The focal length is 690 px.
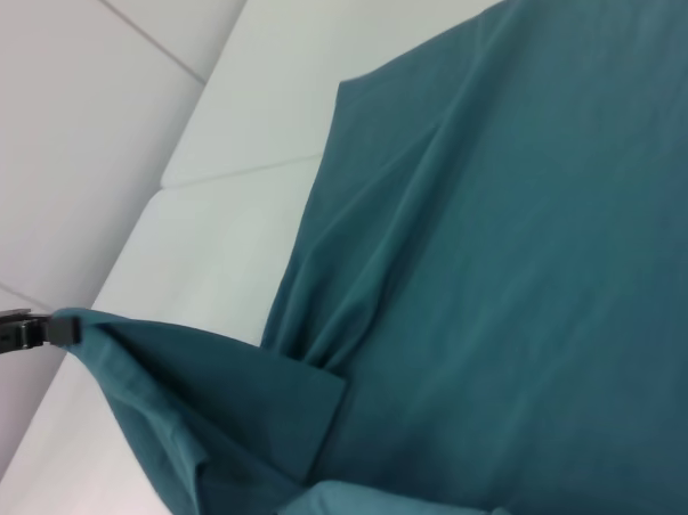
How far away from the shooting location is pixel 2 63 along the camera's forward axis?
2.769 feet

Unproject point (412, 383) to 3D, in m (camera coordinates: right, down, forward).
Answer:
(0.043, 0.079, 0.435)

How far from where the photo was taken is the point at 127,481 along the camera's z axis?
24.91 inches

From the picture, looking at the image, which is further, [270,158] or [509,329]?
[270,158]

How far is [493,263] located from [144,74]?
693 millimetres

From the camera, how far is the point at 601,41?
474 millimetres

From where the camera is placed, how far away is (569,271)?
39.8cm

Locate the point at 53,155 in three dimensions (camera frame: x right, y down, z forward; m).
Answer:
(-0.371, -0.130, 0.892)

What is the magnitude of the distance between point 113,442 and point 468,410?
1.390 ft

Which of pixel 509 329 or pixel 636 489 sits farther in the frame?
pixel 509 329

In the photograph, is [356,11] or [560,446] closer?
[560,446]

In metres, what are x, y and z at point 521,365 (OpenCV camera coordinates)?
(0.100, 0.061, 0.389)

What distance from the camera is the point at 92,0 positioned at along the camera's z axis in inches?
35.96

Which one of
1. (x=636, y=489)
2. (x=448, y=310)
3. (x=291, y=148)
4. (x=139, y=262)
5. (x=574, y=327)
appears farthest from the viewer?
(x=139, y=262)

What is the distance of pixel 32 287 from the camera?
0.885m

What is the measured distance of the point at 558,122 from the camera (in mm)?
464

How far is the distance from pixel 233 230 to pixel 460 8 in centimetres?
31.4

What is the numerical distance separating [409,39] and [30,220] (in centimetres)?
53.0

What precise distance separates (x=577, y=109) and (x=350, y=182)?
0.205m

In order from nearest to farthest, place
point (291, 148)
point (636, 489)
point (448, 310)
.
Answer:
point (636, 489) → point (448, 310) → point (291, 148)

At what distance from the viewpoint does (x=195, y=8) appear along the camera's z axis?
1005 millimetres

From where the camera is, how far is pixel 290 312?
546mm

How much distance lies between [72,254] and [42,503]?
12.79 inches
